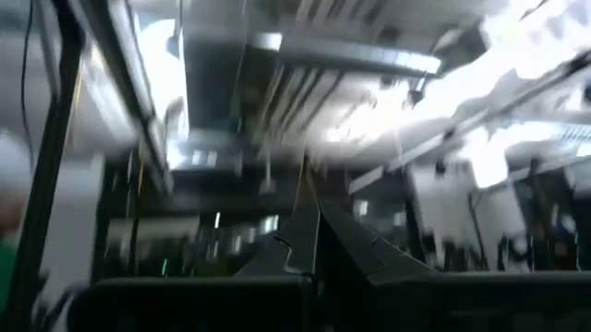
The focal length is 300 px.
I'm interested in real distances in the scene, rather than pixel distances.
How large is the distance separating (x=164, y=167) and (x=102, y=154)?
27.39 inches

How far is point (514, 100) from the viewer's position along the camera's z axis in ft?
11.350

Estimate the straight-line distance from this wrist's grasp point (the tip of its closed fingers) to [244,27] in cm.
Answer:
269.8

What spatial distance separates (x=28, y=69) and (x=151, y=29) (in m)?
0.859

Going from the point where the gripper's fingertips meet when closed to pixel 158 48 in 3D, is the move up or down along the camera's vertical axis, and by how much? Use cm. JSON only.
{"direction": "up", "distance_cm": 98.3}

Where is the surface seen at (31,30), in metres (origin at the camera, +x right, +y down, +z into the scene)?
(-1.660, -0.853, 1.892)

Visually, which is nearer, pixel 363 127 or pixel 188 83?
pixel 188 83

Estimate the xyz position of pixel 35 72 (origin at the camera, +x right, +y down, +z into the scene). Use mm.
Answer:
(-1756, -632, 2027)

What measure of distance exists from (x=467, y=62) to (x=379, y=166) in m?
1.745

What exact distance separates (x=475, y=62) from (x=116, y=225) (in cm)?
412.8

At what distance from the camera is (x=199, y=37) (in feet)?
8.247

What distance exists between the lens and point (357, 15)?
252.4 cm

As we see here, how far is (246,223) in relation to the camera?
3850 millimetres

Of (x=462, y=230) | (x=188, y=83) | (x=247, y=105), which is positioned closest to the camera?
(x=188, y=83)

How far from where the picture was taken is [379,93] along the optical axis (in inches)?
128.76

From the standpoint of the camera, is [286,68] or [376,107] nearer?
[286,68]

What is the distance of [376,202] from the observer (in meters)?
4.252

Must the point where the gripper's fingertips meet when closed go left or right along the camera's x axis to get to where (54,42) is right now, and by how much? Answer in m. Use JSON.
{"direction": "left", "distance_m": 1.542}

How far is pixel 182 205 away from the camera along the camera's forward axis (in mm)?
3669

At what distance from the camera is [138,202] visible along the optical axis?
349.8 cm

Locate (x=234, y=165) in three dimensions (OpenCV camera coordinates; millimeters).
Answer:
(-781, 3, 3947)

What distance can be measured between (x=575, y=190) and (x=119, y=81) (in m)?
5.283

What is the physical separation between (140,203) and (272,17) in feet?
8.317

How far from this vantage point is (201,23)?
2411mm

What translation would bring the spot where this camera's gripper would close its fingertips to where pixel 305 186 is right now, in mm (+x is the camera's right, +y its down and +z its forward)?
(145, 275, 4024)

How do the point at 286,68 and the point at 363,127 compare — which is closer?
the point at 286,68

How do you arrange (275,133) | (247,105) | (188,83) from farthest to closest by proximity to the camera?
(275,133)
(247,105)
(188,83)
